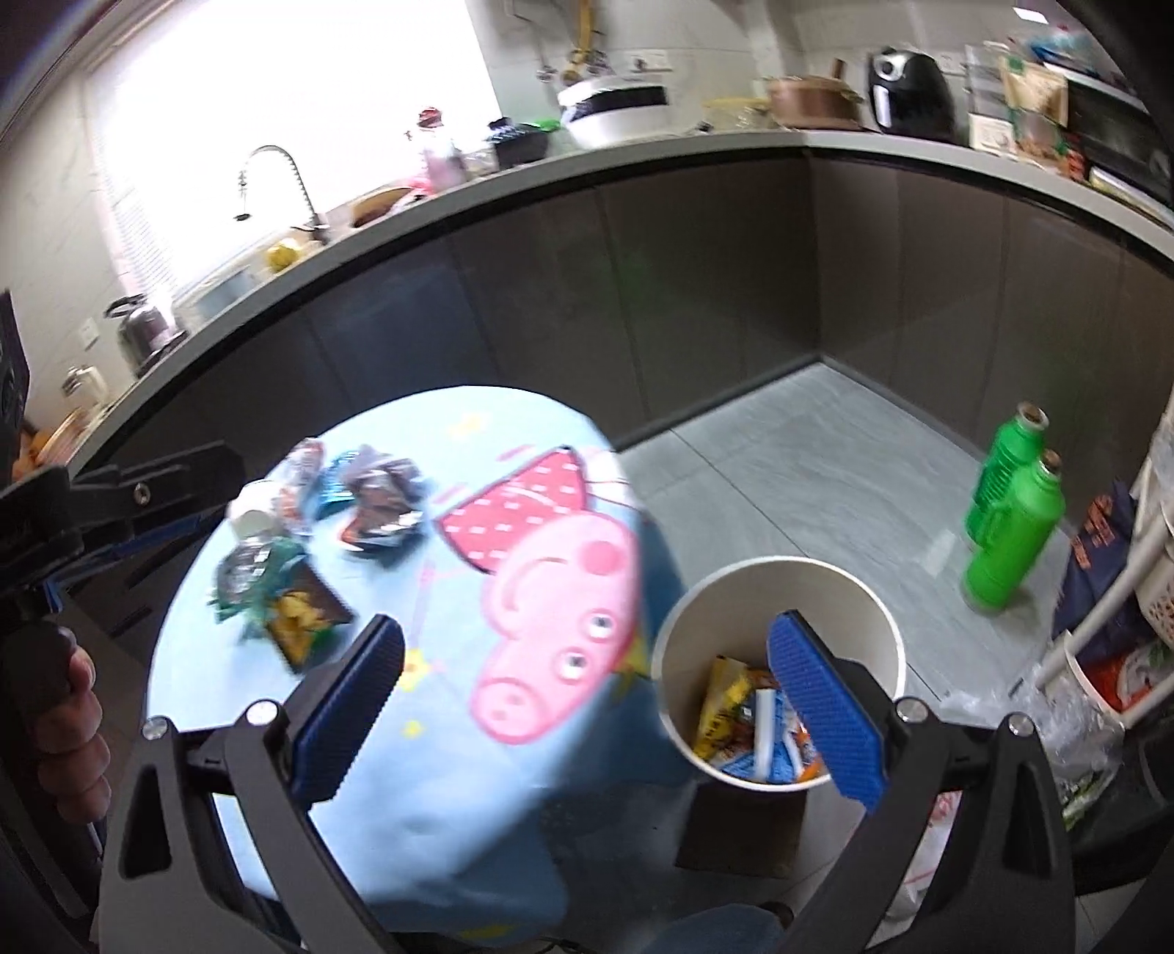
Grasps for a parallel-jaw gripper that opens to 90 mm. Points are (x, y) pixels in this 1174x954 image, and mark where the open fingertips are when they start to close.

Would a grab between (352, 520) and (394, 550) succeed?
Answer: Yes

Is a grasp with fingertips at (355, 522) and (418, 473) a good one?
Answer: No

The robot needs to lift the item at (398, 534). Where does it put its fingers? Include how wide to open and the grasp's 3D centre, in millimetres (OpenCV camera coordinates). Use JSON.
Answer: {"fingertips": [[340, 554], [421, 492]], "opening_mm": 85, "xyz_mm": [-168, 27, 334]}

